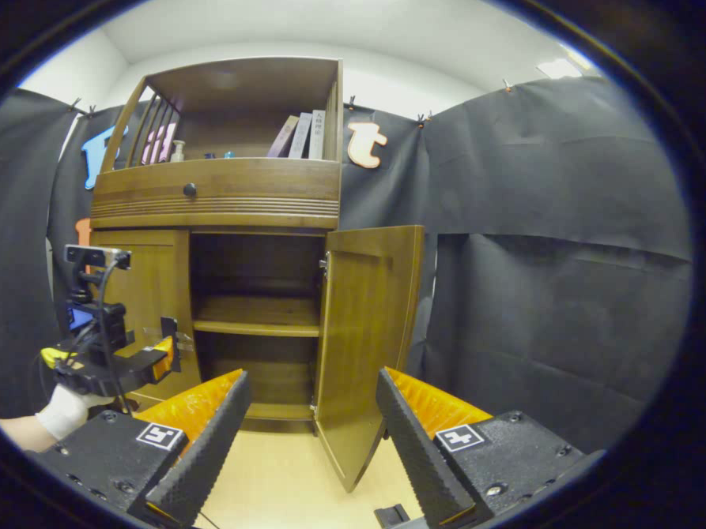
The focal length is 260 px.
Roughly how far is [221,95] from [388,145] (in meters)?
0.802

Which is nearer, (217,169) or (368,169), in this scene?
(217,169)

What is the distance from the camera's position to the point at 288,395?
630mm

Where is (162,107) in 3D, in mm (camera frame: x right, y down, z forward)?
(-609, -634, 512)

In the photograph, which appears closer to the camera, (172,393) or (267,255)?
(172,393)

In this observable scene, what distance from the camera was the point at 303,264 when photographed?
856 mm

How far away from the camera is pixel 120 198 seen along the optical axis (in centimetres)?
34.4

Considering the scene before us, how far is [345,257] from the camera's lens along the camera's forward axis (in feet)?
1.277

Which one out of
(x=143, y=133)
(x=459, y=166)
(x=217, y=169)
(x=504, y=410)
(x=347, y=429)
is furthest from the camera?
(x=459, y=166)

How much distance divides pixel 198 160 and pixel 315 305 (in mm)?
512

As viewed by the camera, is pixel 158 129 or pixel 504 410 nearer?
pixel 158 129

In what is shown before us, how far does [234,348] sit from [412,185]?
1.124 m

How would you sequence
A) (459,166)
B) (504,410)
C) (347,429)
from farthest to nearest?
1. (459,166)
2. (504,410)
3. (347,429)

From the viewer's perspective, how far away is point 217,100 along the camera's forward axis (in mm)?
623

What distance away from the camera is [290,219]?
0.446 meters

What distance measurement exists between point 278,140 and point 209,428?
783 mm

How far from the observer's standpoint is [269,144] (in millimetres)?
784

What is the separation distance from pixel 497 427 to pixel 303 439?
67.9 centimetres

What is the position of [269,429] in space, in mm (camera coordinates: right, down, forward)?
(-213, 529, 540)

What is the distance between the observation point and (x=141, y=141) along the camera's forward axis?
465mm

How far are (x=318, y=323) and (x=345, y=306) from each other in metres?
0.205

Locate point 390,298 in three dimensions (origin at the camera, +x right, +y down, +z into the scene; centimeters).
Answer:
(3.6, 3.7, 24.1)

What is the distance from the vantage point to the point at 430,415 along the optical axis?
93 millimetres
